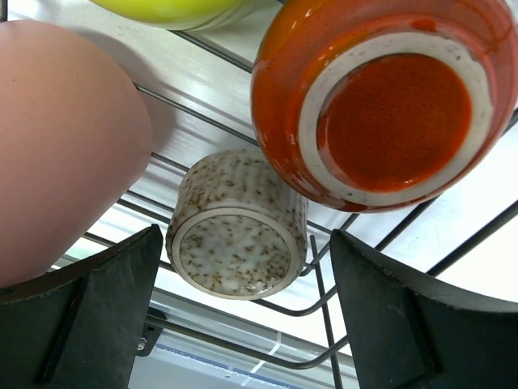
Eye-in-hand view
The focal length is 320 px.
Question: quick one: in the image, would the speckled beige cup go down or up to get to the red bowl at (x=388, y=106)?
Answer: up

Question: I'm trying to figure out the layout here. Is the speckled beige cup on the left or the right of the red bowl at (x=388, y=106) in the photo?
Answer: left

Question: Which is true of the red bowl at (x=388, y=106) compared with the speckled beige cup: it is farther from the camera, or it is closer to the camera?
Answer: closer

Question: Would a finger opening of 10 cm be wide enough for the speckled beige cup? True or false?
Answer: true

